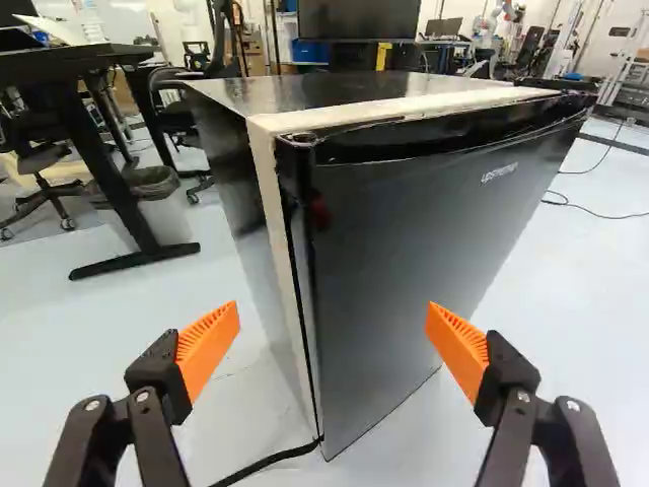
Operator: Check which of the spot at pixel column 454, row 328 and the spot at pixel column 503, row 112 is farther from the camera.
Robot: spot at pixel column 503, row 112
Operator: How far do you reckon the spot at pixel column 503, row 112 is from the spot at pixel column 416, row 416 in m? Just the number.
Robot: 0.796
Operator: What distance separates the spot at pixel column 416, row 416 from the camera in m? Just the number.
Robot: 0.718
